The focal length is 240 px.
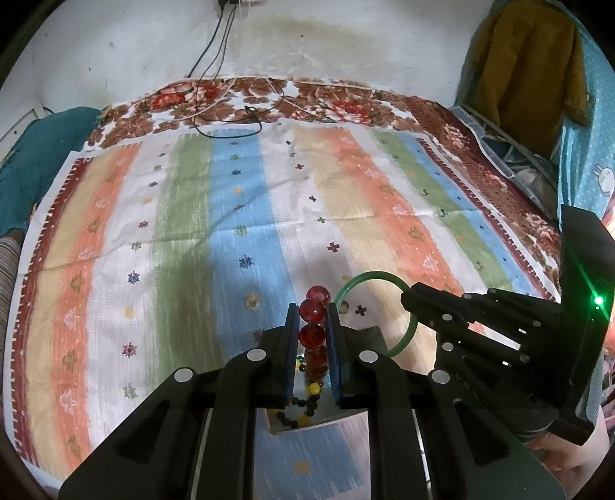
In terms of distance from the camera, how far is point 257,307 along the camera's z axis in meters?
0.309

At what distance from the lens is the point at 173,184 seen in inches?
16.30

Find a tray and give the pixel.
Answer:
(327,421)

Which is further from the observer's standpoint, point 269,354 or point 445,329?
point 445,329

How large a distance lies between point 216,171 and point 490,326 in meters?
0.521

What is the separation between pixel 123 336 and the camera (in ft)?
0.759

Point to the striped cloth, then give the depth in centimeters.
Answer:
(238, 215), 39.4 centimeters

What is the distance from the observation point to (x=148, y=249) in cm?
31.8

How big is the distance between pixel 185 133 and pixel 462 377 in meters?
0.742

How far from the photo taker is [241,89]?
690 millimetres

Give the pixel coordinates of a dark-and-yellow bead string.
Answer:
(304, 404)

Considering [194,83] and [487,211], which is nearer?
[487,211]

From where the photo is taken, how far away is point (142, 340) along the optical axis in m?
0.237

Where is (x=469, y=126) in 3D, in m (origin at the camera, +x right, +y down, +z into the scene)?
(0.805, -0.648, 0.878)

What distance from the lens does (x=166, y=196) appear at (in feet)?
1.291

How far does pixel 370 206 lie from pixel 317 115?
454 mm

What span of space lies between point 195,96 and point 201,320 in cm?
80.2

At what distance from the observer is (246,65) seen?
26.12 inches

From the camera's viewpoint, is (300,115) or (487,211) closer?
(487,211)

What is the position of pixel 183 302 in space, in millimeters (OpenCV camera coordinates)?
(-177, 67, 287)
